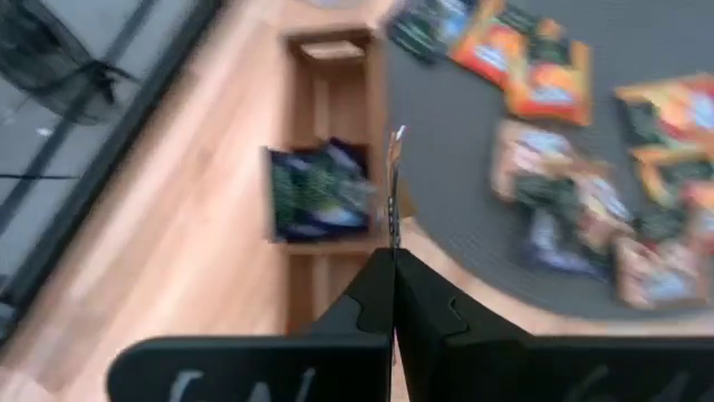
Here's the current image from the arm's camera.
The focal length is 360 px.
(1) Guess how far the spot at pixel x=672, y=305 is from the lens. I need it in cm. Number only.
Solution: 26.1
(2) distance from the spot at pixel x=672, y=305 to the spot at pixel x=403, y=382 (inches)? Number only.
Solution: 8.1
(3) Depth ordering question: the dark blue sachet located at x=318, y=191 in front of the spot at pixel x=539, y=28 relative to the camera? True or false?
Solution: true
